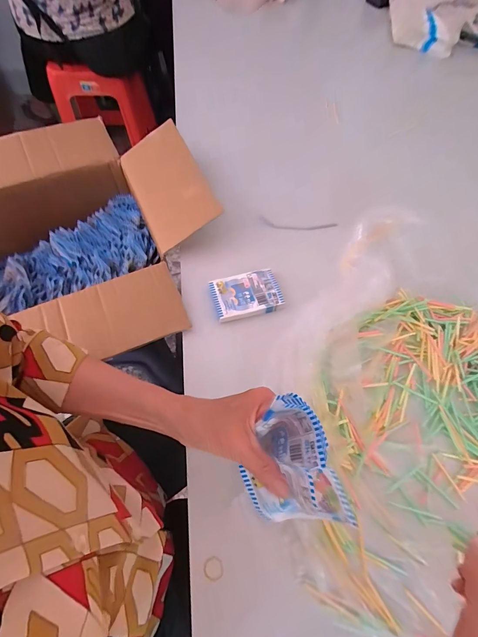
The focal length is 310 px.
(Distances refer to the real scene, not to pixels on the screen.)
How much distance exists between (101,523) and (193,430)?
0.106m

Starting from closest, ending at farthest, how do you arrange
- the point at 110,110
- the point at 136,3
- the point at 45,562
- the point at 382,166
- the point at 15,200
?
the point at 45,562, the point at 15,200, the point at 136,3, the point at 382,166, the point at 110,110

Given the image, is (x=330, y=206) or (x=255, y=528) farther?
(x=330, y=206)

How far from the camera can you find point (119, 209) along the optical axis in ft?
2.139

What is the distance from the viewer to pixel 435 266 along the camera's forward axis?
0.472 metres

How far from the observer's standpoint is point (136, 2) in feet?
2.933

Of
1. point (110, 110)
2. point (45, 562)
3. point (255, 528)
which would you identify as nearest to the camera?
point (45, 562)

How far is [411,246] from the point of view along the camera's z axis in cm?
48.4

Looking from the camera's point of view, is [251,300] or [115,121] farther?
[115,121]

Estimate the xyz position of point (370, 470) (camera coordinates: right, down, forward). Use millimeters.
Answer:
(163, 188, 387)

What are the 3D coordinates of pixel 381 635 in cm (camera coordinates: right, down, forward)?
(14.7, 32.8, 32.3)

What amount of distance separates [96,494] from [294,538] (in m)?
0.219

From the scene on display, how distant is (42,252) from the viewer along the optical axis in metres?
0.614

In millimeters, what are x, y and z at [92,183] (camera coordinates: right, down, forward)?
(-270, -249, 579)

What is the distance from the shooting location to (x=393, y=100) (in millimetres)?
1042

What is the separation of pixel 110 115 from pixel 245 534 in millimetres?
1527

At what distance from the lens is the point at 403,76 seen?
3.101 feet

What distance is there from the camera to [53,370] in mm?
306

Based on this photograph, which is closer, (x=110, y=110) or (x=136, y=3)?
(x=136, y=3)

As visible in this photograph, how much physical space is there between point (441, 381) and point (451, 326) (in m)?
0.086

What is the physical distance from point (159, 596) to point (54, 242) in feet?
1.986

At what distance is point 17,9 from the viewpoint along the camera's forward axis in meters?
0.810

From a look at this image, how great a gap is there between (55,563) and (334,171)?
4.485 ft
